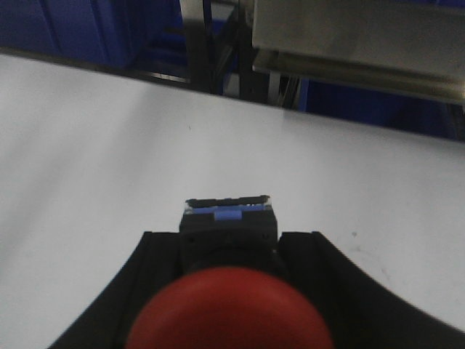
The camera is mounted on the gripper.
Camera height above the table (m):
0.390
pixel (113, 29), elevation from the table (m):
0.022
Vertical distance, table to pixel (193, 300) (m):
0.316
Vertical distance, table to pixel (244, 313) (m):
0.316
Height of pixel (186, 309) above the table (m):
0.317
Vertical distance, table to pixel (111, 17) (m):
0.044
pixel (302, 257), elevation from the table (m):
0.286
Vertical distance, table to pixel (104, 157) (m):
0.000
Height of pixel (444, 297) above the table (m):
0.000
